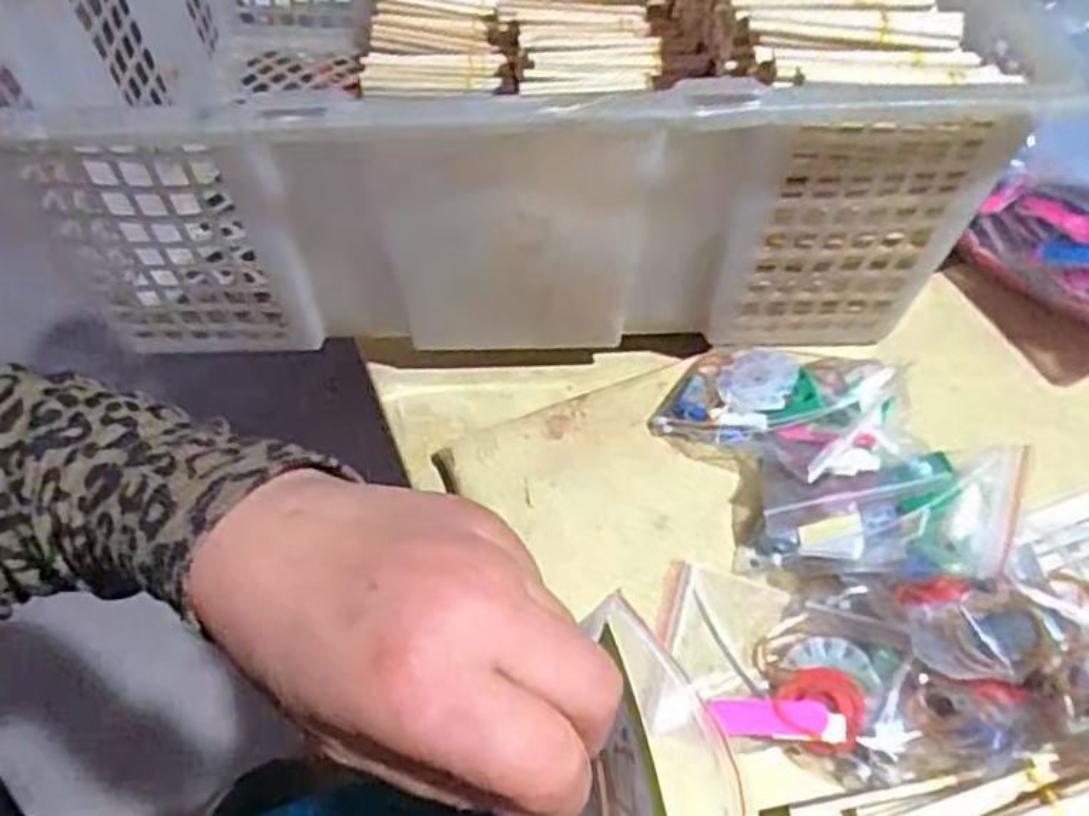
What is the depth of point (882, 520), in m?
0.364
